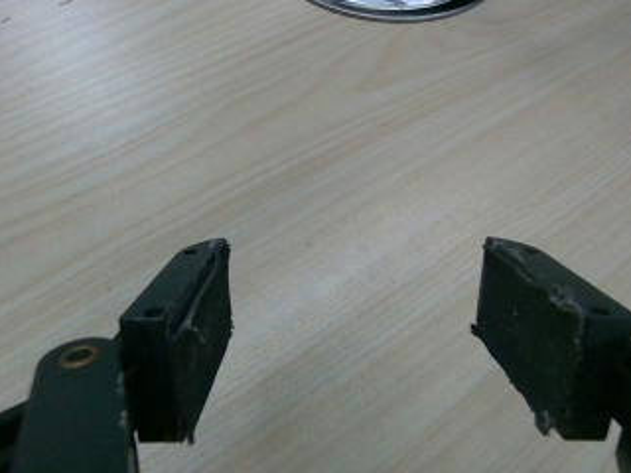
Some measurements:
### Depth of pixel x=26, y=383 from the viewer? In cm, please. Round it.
I'd say 14 cm.

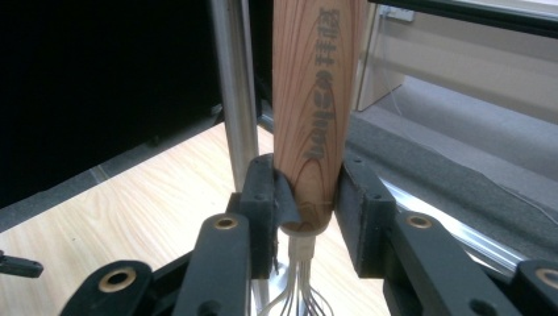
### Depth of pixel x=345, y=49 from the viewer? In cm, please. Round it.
I'd say 8 cm.

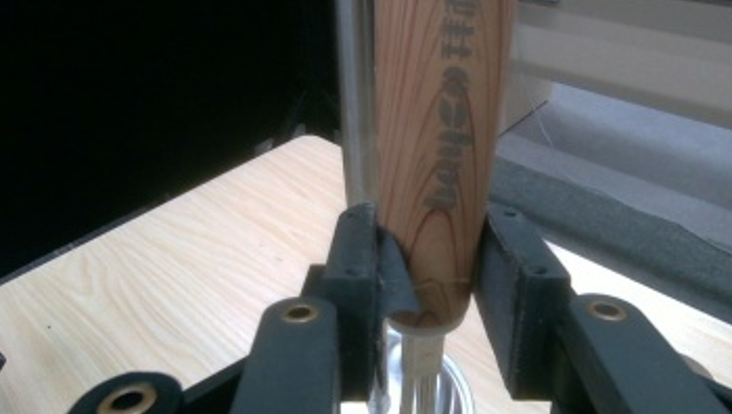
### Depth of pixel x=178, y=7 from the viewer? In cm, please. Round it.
I'd say 100 cm.

